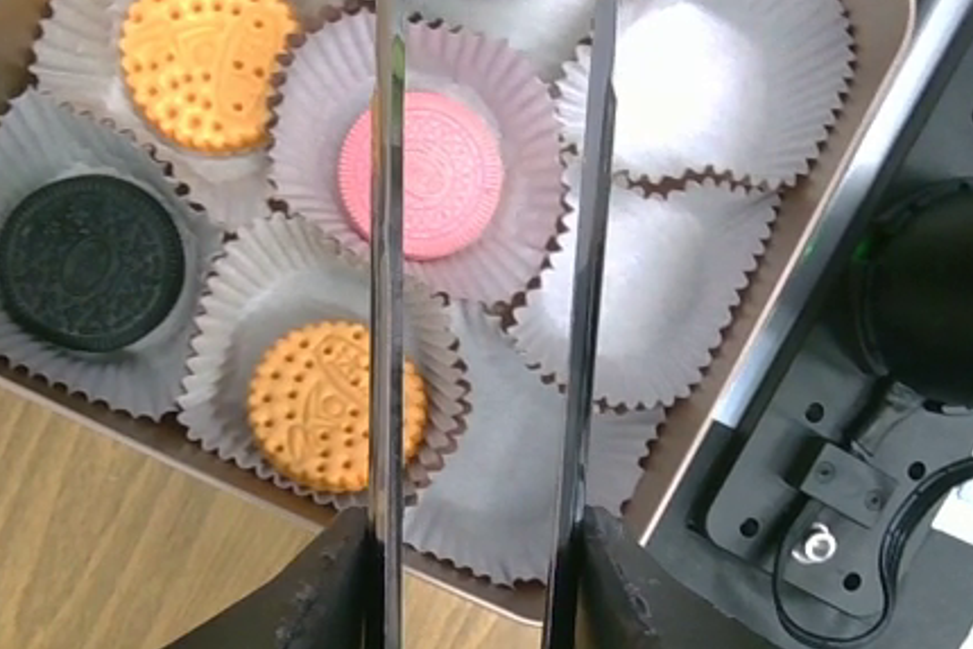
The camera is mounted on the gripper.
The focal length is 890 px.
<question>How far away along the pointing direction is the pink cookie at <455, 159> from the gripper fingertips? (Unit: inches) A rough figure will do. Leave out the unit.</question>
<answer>5</answer>
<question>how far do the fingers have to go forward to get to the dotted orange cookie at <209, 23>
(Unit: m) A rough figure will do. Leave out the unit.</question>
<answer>0.14</answer>
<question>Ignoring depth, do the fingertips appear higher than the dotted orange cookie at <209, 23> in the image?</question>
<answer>no</answer>
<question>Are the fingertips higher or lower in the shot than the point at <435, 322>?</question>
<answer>lower</answer>
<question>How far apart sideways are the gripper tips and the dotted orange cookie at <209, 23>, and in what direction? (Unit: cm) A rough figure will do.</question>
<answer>left by 7</answer>
